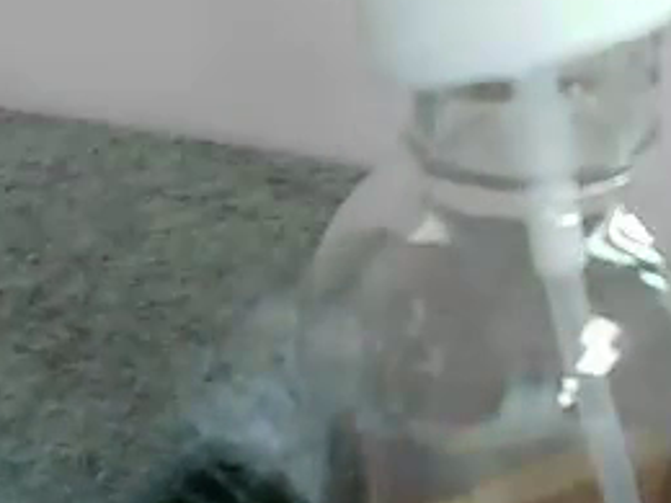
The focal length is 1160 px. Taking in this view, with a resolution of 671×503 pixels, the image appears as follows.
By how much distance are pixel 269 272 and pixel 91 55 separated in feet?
0.255

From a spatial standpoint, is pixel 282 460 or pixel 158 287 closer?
pixel 282 460

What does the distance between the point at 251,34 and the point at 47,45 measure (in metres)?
0.055

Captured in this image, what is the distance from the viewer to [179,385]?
0.225 metres

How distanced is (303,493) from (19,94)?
0.702 ft

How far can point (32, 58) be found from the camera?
29.4 centimetres

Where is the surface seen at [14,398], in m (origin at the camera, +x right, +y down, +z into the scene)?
(-0.059, 0.027, 0.225)

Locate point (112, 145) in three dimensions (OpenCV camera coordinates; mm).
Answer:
(-55, -26, 295)

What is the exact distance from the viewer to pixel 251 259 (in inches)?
10.08

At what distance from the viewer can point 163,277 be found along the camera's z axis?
25.2 centimetres

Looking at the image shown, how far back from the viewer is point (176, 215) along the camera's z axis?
0.885 ft

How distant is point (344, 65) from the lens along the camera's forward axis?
0.266 metres

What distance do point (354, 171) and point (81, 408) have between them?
0.092 m

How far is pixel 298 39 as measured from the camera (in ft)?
0.874

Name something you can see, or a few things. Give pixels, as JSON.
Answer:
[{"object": "clear bottle", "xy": [517, 465]}]

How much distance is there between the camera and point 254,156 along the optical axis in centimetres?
28.8

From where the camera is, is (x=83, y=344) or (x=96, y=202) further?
(x=96, y=202)
